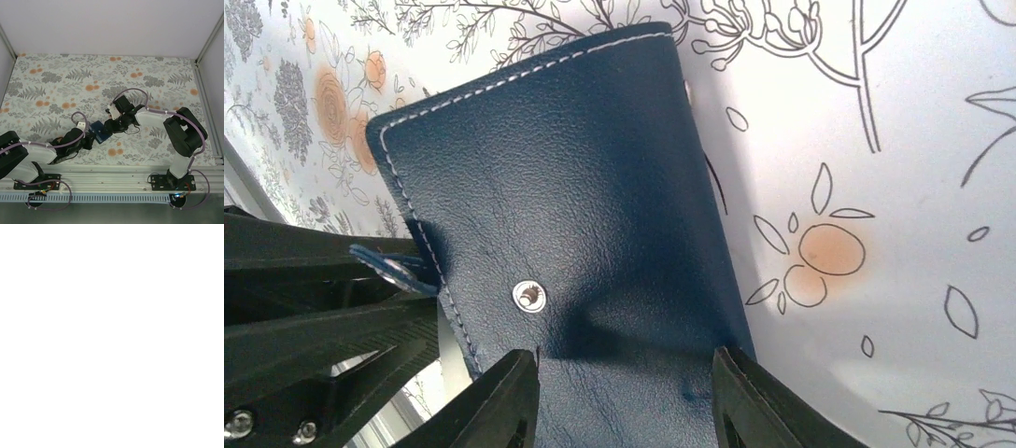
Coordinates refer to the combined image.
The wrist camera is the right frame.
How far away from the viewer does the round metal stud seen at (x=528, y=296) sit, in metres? about 0.099 m
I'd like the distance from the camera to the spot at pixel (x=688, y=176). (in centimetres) about 8.7 cm
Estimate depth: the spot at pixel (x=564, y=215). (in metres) about 0.091 m
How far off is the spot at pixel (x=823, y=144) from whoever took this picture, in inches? about 3.2 in
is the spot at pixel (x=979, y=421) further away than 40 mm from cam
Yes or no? yes
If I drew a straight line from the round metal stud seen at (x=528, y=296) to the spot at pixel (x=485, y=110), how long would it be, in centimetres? about 4.5 cm
